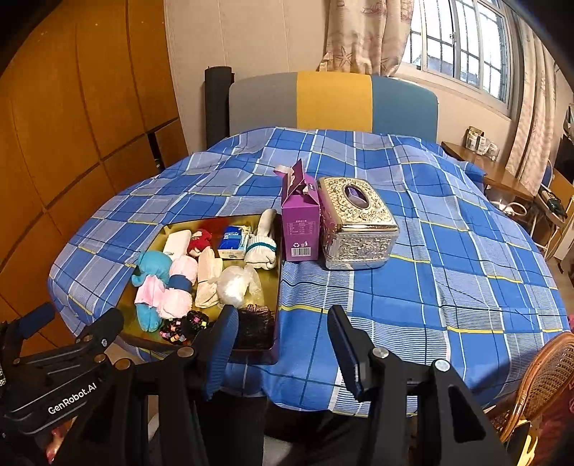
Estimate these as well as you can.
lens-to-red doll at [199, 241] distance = 39.9 centimeters.
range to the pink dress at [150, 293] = 32.5 centimeters.
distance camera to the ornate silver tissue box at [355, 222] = 32.0 centimeters.
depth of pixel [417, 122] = 82.7 centimeters.
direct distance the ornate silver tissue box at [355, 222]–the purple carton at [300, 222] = 8.7 centimeters.
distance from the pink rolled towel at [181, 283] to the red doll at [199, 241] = 9.2 centimeters.
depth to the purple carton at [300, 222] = 34.6 centimeters.
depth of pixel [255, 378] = 26.6 centimeters.
